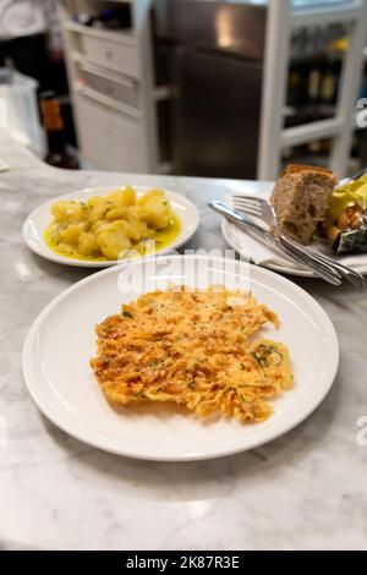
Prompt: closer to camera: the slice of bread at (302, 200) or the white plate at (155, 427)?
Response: white plate

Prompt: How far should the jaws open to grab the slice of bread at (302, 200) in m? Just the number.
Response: 0.077

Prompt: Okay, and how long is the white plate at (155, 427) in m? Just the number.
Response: 0.266

